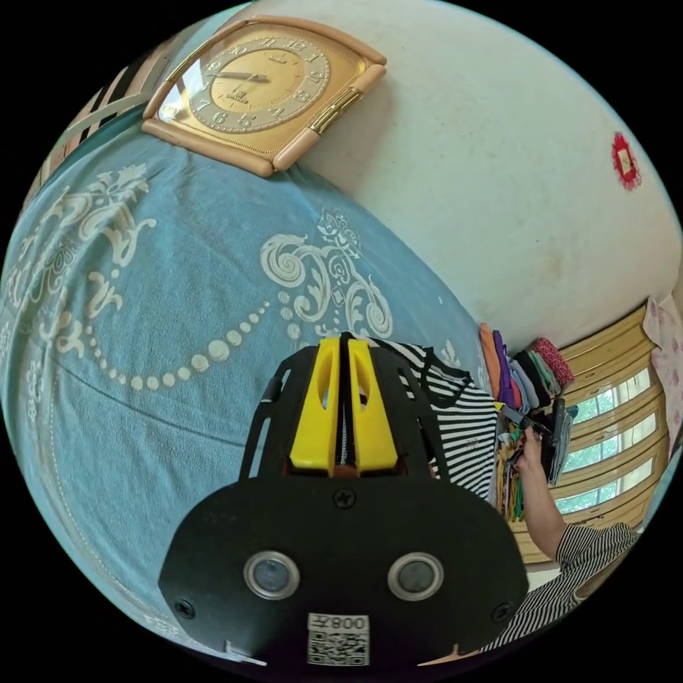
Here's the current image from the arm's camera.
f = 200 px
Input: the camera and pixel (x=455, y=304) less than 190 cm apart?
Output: yep
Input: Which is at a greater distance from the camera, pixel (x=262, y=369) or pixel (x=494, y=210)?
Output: pixel (x=494, y=210)
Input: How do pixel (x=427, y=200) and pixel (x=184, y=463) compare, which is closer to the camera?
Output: pixel (x=184, y=463)
